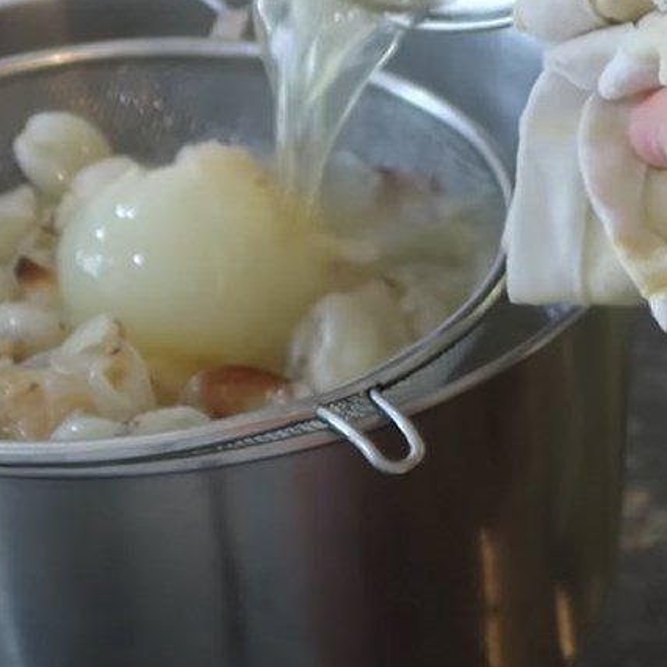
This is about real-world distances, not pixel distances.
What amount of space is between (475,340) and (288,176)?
0.17m

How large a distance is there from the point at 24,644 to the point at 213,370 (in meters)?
0.14

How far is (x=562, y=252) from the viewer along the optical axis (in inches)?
20.8

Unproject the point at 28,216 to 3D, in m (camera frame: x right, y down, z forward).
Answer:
(-0.13, -0.05, 0.75)

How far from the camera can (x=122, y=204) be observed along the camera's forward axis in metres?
0.67

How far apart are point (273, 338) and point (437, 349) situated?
0.45 feet

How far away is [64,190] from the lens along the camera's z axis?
76cm

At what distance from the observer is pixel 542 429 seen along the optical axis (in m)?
0.54

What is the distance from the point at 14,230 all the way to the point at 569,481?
0.96 feet

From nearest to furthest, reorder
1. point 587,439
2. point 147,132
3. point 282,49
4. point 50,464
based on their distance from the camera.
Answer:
point 50,464
point 587,439
point 282,49
point 147,132

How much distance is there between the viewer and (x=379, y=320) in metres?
0.66

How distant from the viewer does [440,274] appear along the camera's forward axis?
71cm

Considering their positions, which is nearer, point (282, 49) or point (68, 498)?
point (68, 498)

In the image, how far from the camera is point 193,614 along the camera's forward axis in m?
0.51

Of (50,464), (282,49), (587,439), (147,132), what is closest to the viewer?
(50,464)

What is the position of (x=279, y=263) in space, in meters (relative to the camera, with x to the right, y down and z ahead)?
(-0.02, -0.03, 0.67)

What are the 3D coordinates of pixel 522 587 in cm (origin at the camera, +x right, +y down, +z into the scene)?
(6, 8, 57)

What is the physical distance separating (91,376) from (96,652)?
0.38 feet

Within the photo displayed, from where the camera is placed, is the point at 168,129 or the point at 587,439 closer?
the point at 587,439

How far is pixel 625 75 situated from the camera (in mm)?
480

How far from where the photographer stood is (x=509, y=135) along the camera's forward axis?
0.77 metres

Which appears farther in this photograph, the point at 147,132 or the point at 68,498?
the point at 147,132

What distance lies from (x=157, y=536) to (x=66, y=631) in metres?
0.05
